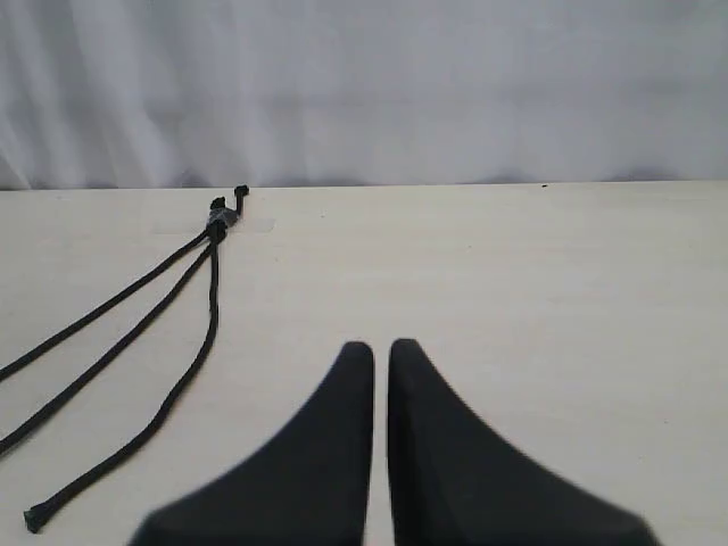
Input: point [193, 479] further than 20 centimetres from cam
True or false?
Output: true
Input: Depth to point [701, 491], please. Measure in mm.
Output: I'd estimate 320 millimetres.
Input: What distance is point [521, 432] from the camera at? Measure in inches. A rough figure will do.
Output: The depth is 14 inches.
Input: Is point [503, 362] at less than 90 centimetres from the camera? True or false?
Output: true
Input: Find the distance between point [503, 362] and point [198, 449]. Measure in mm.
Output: Approximately 225 millimetres.
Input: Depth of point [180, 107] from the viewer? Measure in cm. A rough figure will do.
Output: Depth: 71 centimetres.
